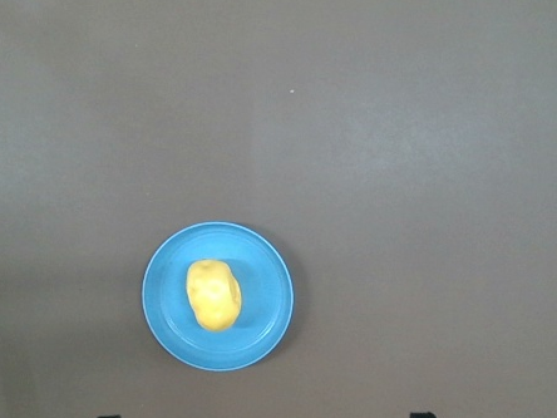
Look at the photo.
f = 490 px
please estimate depth for the point at (473, 48)
I need it in cm. Reply in plain English.
Answer:
The point at (473, 48) is at a depth of 61.3 cm.
Give the depth of the point at (70, 181) relative to the camera. I need it in cm. Reply in plain English.
Answer:
In this image, the depth of the point at (70, 181) is roughly 66.0 cm.
Estimate the distance that separates the point at (132, 98) and the point at (473, 48). I need it in cm. Reply in plain English.
Answer:
The straight-line distance between the point at (132, 98) and the point at (473, 48) is 44.0 cm.
